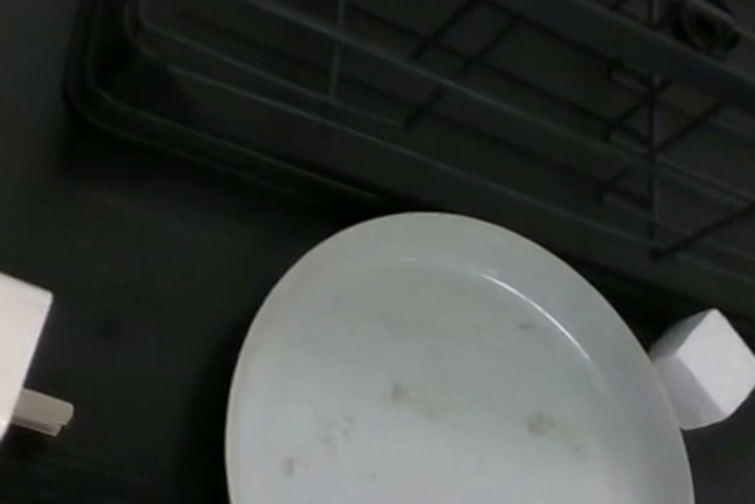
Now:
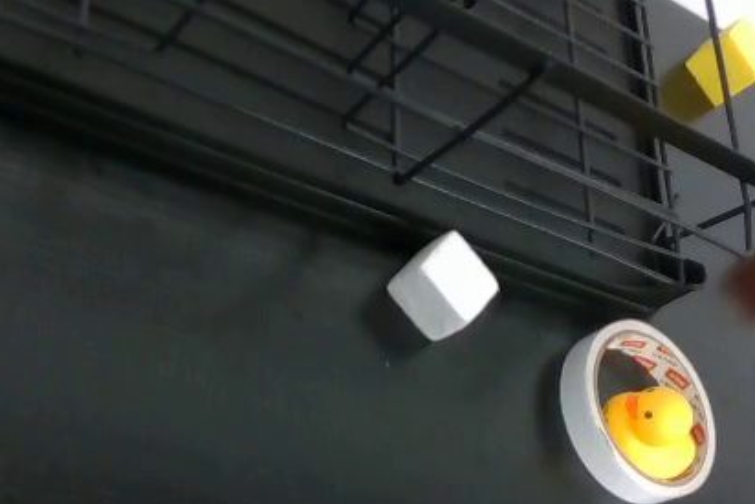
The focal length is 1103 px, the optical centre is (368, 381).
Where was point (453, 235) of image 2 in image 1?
[713, 313]
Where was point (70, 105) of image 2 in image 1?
[309, 181]
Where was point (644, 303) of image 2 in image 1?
out of view
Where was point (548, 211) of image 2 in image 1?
out of view
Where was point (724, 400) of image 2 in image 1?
out of view
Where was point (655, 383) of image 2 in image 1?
out of view
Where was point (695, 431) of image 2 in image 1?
out of view
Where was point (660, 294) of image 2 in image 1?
out of view
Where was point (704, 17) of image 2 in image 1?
out of view
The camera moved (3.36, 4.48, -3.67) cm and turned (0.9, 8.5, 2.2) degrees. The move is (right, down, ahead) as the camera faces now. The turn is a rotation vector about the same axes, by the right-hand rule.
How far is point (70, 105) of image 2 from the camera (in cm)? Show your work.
In image 1: (309, 181)
Lens distortion: small
Corrected for the turn = (309, 181) rotated by (-0.9, -8.5, -2.2) degrees = (135, 201)
Shift in y = 201 - 105 = 96 px
Pixels from centre = 201 - 381 = -180 px
Depth = (focal length * move down - pixels from centre * move ahead) / shift = (1103 * 4.48 - (-180) * (-3.67)) / 96 = (4941.44 - 660.6) / 96 = 4280.84 / 96 = 44.6 cm
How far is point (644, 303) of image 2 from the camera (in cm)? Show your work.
In image 1: out of view, so can't triangulate
Estimated depth ≈ 60.5 cm
